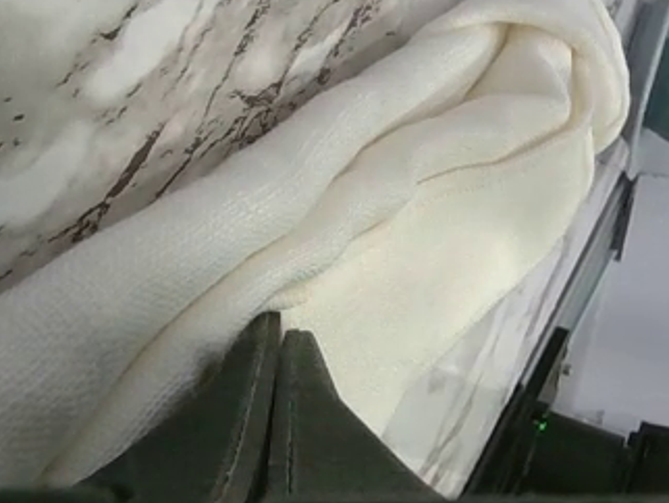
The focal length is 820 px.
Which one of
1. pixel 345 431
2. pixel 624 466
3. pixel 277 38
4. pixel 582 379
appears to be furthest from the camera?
pixel 582 379

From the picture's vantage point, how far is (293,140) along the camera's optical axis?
13.9 centimetres

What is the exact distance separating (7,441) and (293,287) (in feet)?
0.20

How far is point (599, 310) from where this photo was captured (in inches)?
31.96

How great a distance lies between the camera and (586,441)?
52.4cm

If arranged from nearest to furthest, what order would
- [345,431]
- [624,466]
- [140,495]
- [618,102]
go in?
[140,495], [345,431], [618,102], [624,466]

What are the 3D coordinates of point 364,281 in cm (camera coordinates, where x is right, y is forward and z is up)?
(0.6, 16.9, -0.6)

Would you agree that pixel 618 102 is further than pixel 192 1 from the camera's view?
Yes

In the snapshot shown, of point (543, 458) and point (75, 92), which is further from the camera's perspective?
point (543, 458)

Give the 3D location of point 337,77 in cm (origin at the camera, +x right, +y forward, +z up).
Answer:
(0.1, 16.1, 3.4)

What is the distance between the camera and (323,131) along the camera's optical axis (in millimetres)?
143

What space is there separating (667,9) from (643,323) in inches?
15.35

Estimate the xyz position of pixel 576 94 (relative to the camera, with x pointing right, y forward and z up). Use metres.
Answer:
(0.062, 0.210, 0.040)

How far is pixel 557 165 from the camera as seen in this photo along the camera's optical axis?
209 mm

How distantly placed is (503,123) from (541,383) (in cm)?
40.6

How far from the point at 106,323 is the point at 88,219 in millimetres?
14

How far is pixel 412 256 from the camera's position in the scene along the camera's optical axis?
18.1 centimetres

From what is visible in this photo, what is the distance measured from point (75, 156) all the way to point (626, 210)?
71.4 centimetres

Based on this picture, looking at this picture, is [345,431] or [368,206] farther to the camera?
[368,206]

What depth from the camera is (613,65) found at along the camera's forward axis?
0.21 meters

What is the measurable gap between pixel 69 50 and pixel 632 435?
502 millimetres

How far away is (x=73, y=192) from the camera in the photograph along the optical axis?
0.10 metres

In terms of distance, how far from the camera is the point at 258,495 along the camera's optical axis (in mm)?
76
